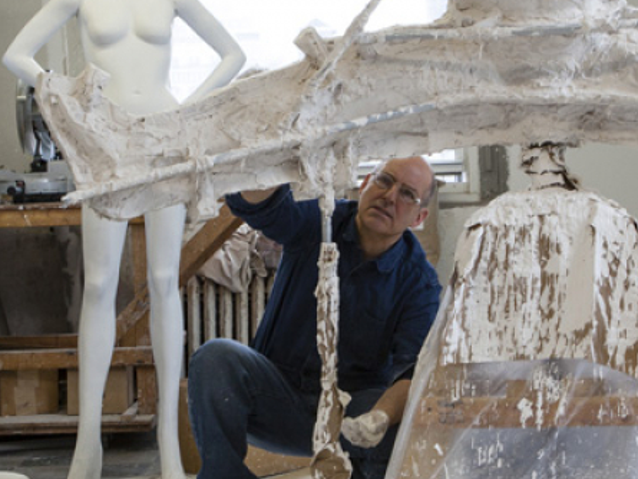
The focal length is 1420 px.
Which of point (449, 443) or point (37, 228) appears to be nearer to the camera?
point (449, 443)

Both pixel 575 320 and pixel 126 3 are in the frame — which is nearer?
pixel 575 320

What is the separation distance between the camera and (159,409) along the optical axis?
5.14 metres

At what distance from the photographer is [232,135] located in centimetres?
345

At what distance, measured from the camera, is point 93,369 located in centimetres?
505

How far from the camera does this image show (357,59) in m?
3.50

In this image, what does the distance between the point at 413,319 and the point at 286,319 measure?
0.39 meters

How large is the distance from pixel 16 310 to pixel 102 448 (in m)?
1.66

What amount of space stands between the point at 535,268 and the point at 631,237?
10.0 inches

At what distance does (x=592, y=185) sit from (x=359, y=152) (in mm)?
3395

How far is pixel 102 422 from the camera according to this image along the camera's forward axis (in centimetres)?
544

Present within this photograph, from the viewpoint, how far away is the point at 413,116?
11.5 ft

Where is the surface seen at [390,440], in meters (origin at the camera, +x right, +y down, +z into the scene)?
(0.20, 0.56, 3.97)

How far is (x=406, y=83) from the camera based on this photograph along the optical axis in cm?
350

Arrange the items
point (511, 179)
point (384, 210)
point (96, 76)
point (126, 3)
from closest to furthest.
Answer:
point (96, 76) < point (384, 210) < point (126, 3) < point (511, 179)

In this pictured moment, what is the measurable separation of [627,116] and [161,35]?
2.02m

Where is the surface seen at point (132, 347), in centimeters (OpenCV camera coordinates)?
(-73, 42, 557)

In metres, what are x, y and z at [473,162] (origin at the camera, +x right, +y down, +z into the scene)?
(0.75, -0.37, 6.87)

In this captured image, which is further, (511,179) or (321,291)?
(511,179)

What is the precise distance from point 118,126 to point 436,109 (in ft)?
2.54

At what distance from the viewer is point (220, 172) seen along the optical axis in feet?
11.2

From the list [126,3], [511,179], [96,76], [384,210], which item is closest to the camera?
[96,76]

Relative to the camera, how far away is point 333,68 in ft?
11.3
